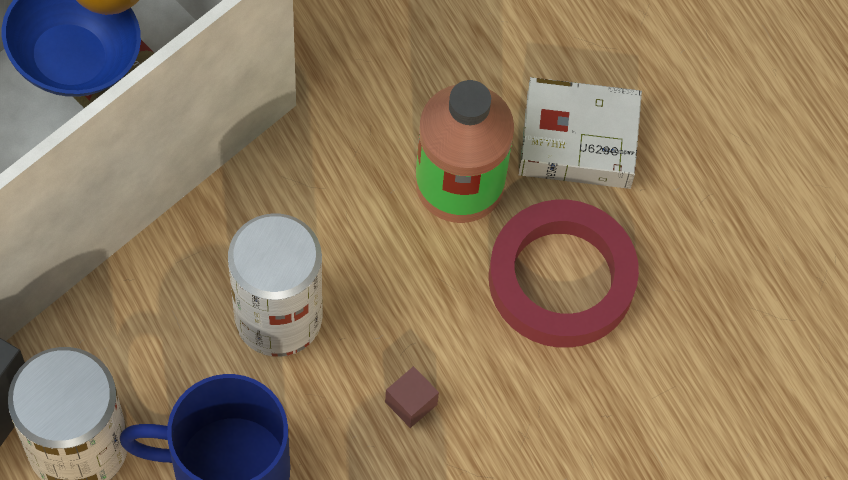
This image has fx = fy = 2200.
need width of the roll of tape Best guess: 0.11m.
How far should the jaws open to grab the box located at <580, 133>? Probably around 0.09m.
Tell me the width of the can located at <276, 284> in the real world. About 0.06m, judging by the image.
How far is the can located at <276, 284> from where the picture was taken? Looks like 1.53m.
